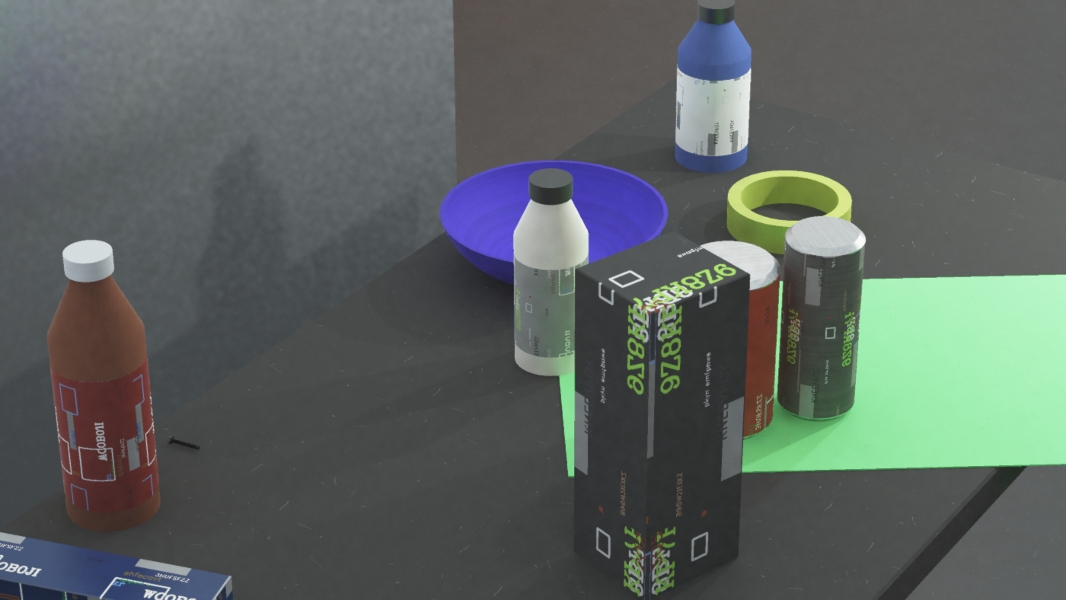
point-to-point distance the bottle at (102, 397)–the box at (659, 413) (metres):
0.35
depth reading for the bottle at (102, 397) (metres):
1.56
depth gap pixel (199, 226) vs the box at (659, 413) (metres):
0.63
